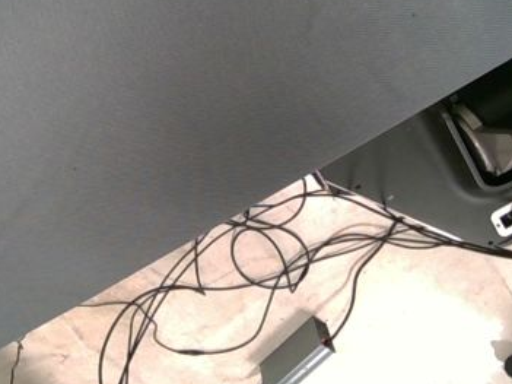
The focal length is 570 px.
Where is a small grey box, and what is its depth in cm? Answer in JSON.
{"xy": [296, 356], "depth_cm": 141.1}
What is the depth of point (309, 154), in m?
0.257
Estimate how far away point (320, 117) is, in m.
0.250
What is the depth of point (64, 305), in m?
0.281
